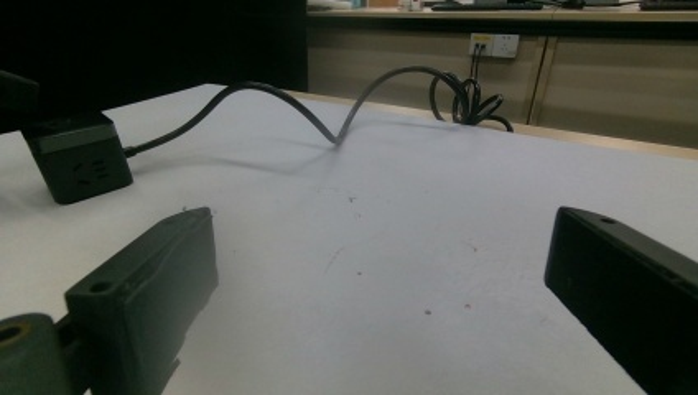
whether the wall outlet seen at (497, 43) is farther from the viewer than the cube seen at (78, 157)
Yes or no?
Yes
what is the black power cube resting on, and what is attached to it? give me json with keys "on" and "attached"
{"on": "white table", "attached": "black cord"}
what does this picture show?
a mostly empty white table seen between two dark gripper fingers, with a black power cube and its cord toward the back.
How far back from the lens is the spot at (669, 55)? [centimetres]
Looks like 112.4 centimetres.
What depth does the camera see the spot at (631, 349) at? [centimetres]
6.7 centimetres.
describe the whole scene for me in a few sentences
two dark gripper fingers reach in over a white tabletop that has a few small marks on it. a black cube-shaped power socket sits on the left, with a black cord running across the table to a coiled bundle near the far edge. behind the table there's a beige partition with outlets on it and another desk surface above.
